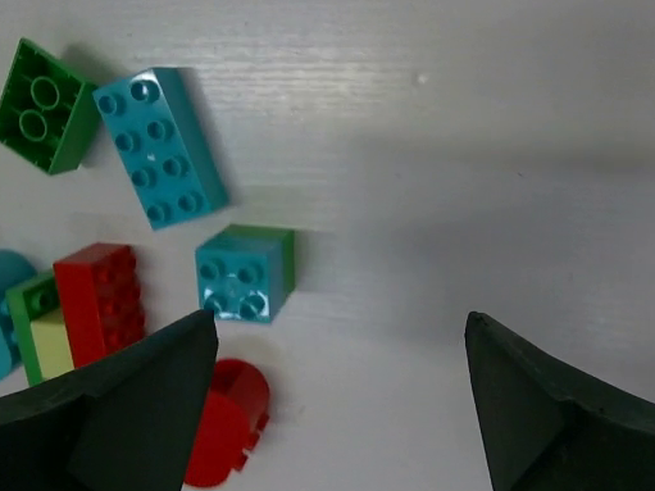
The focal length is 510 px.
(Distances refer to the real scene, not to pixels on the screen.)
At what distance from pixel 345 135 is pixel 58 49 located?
0.136 meters

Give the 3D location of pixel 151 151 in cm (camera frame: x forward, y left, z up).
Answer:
(21.9, 7.4, 4.0)

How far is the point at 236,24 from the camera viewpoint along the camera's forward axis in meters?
0.215

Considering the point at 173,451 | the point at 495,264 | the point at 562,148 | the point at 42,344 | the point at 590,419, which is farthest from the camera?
the point at 42,344

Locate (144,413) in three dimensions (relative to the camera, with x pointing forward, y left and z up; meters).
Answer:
(0.104, 0.037, -0.034)

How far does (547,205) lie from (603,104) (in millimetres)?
45

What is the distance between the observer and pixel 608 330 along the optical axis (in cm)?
22.0

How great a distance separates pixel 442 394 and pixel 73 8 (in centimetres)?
24.5

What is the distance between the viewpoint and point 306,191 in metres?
0.230

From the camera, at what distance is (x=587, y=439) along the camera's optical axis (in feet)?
0.225

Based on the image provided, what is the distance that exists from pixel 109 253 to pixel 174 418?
0.147 metres

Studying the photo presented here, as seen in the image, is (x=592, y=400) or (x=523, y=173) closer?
(x=592, y=400)

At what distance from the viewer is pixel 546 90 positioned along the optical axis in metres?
0.196

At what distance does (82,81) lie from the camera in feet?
0.697

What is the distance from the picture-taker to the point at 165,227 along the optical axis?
0.251 metres

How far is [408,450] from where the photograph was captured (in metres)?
0.262

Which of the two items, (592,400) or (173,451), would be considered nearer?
(592,400)

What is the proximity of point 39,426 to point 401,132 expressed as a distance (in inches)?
6.89

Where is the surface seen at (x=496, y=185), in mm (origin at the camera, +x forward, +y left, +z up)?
(211, -72, 26)

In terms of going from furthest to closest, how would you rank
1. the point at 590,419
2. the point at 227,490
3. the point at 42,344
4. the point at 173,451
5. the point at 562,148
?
the point at 227,490
the point at 42,344
the point at 562,148
the point at 173,451
the point at 590,419

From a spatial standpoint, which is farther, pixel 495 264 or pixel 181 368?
pixel 495 264

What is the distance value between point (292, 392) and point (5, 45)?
8.41 inches

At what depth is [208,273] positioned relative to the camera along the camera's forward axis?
208 millimetres
